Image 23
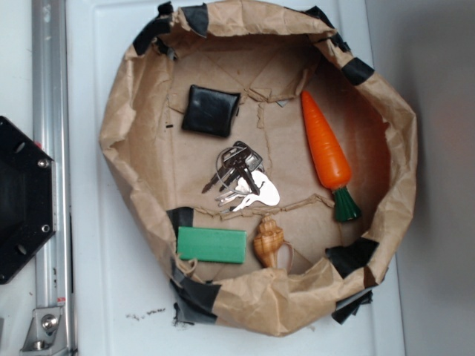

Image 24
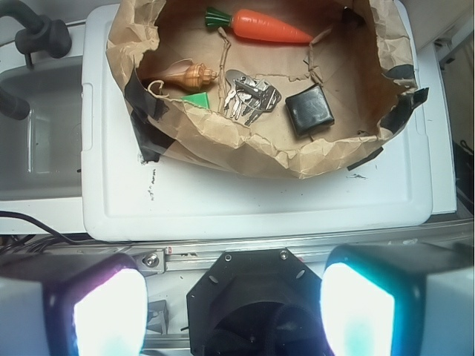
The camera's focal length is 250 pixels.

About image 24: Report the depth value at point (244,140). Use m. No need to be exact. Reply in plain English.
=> Its depth is about 0.17 m.
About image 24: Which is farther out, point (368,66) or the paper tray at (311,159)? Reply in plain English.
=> That's point (368,66).
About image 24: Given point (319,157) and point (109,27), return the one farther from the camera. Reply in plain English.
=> Point (109,27) lies farther out.
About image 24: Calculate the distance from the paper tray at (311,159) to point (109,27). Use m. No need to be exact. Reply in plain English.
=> About 0.30 m, straight-line.
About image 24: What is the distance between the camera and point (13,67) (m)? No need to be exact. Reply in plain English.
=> I'd estimate 0.30 m.
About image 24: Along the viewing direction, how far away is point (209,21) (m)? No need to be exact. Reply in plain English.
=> I'd say 0.28 m.
